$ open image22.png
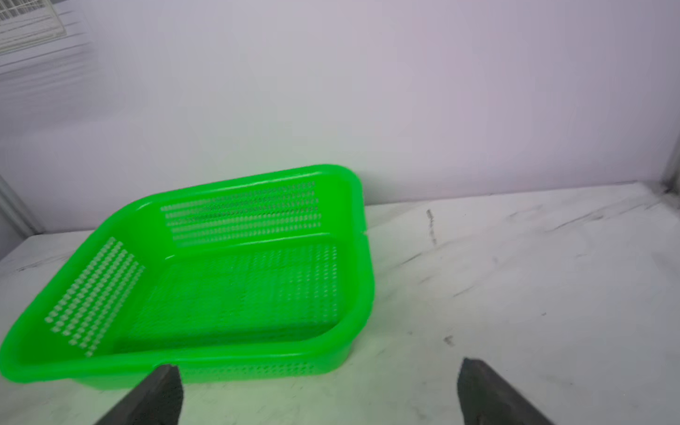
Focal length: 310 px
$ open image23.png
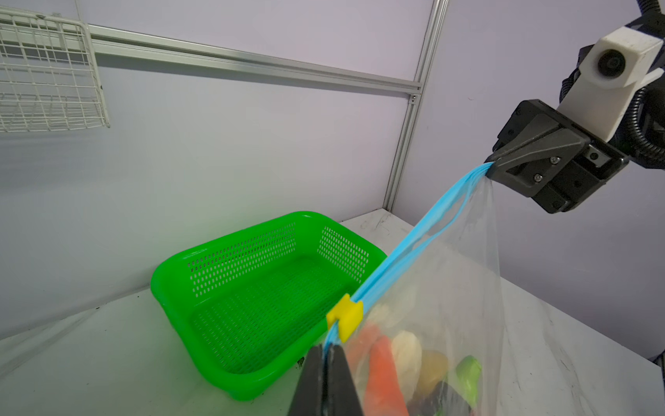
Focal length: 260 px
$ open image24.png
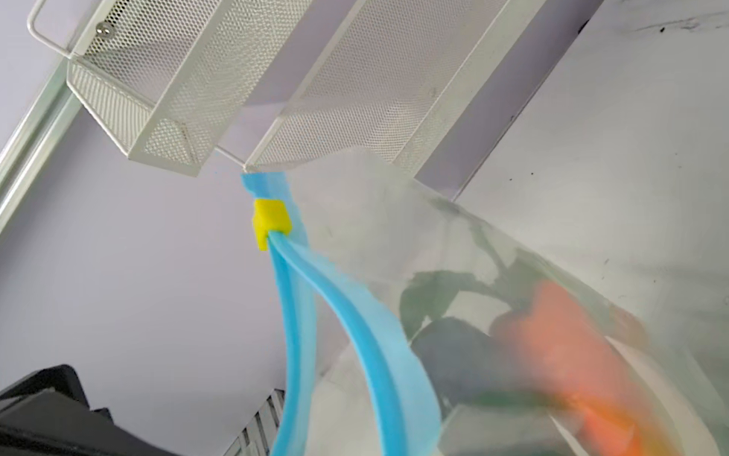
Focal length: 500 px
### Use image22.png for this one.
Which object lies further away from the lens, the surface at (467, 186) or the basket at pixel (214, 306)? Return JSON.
{"result": "surface at (467, 186)"}

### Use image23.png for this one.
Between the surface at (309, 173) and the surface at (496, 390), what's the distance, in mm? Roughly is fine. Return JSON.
{"result_mm": 547}

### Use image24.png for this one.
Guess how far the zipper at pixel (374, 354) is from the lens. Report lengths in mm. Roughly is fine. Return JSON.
{"result_mm": 92}

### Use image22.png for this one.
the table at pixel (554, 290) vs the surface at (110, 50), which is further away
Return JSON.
{"result": "surface at (110, 50)"}

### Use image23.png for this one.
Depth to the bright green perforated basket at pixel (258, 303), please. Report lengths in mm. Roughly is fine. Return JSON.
{"result_mm": 499}

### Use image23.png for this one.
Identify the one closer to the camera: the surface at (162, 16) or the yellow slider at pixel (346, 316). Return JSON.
{"result": "yellow slider at pixel (346, 316)"}

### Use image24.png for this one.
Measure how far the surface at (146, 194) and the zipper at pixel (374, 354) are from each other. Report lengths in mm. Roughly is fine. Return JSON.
{"result_mm": 476}

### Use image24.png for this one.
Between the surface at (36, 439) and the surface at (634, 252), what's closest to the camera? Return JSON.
{"result": "surface at (36, 439)"}

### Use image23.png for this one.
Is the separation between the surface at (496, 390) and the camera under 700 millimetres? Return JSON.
{"result": true}

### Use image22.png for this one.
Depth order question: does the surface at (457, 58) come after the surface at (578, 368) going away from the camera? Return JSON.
{"result": true}

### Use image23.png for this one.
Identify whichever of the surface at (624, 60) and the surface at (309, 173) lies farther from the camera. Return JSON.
{"result": "surface at (309, 173)"}

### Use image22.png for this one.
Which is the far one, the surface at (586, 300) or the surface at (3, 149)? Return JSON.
{"result": "surface at (3, 149)"}

